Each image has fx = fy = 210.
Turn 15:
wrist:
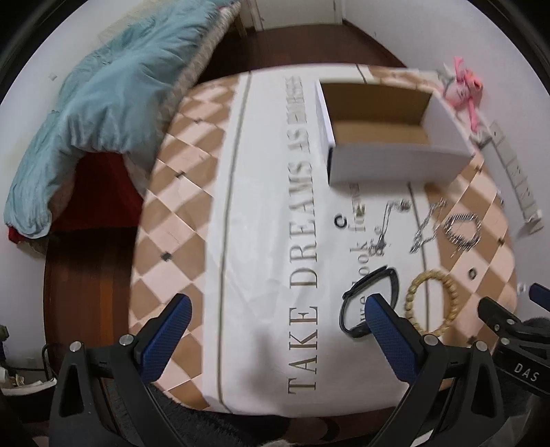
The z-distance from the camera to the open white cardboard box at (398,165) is 19 centimeters.
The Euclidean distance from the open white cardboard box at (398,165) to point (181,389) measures 36 centimeters.
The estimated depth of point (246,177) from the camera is 26 centimeters.
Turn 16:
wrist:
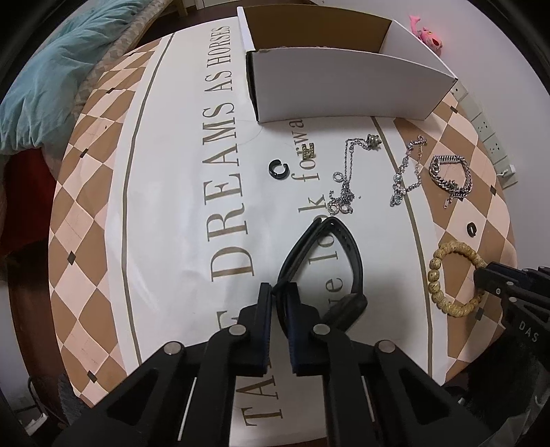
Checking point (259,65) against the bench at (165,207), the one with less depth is point (259,65).
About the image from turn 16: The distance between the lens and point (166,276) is 13 centimeters.
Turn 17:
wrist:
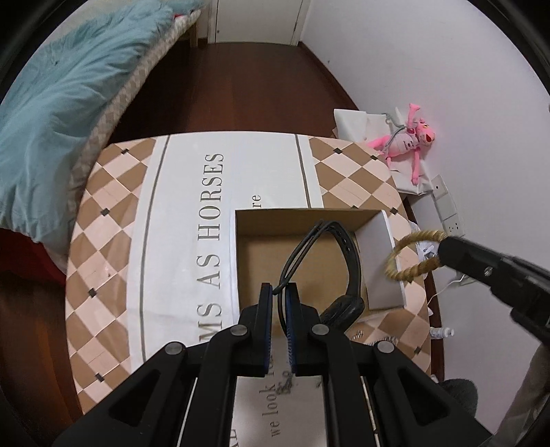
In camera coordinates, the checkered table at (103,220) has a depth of 23 centimeters.
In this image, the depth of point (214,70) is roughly 114 centimeters.
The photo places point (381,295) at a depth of 23 centimeters.
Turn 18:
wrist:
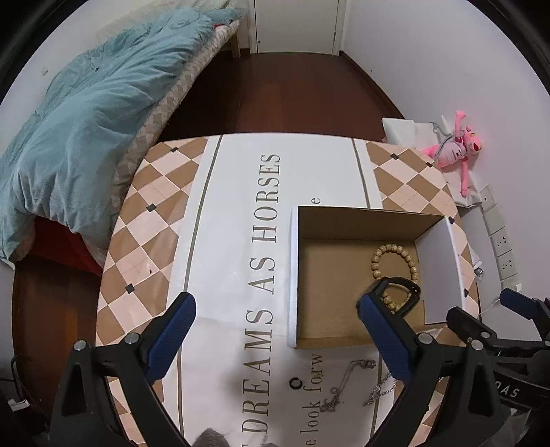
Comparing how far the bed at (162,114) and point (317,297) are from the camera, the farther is the bed at (162,114).
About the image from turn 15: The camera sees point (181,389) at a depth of 18 centimeters.
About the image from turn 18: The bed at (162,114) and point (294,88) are 110 centimeters apart.
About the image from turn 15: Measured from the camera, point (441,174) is 19 centimeters away.
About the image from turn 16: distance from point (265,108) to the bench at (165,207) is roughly 11 centimeters
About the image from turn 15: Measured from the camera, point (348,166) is 20 centimeters away.
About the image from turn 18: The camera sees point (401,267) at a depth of 23 centimeters.
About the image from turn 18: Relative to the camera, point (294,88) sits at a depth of 118 centimeters.
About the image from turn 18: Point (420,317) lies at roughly 20 centimeters from the camera.
